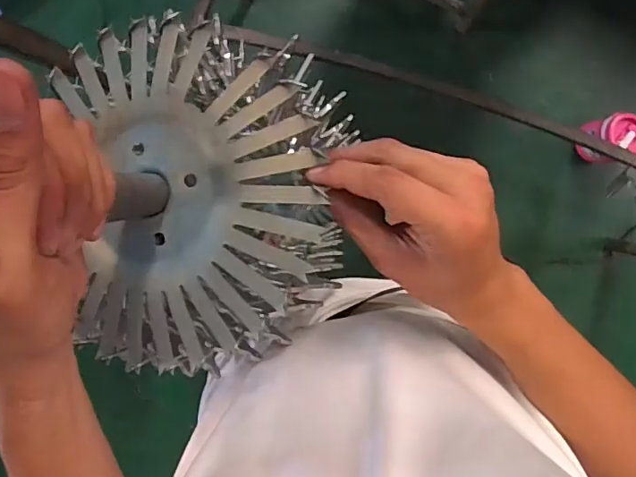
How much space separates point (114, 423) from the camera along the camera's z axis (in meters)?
1.429

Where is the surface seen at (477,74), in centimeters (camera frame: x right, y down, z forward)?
(45.5, -49.0, 152.4)

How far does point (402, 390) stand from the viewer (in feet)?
0.921

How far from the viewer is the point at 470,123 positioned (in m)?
1.605

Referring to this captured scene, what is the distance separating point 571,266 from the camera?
5.003 feet

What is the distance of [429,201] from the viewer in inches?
10.84

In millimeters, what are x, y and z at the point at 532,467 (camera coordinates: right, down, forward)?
(90, 96, 206)

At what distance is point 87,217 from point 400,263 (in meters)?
0.178

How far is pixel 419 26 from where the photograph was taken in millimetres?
1484

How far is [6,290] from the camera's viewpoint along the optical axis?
0.467 ft

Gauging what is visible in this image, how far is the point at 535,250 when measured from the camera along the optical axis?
5.159ft

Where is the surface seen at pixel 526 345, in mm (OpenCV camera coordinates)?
(134, 67, 333)

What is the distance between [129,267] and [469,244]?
19.6 cm

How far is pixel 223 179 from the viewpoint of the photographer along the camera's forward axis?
1.009 ft

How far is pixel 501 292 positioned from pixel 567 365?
0.072m
